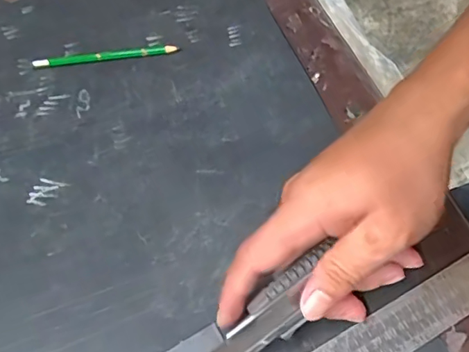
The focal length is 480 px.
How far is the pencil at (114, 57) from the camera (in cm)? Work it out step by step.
Opposite edges: (31, 64), (179, 47)
True size across the line of sight ~ 14.0 cm
Size in the image = sqrt((179 - 31)**2 + (64 - 47)**2) = 149 px
Depth = focal length * true size / size in the image = 480 * 14.0 / 149 = 45.1 cm
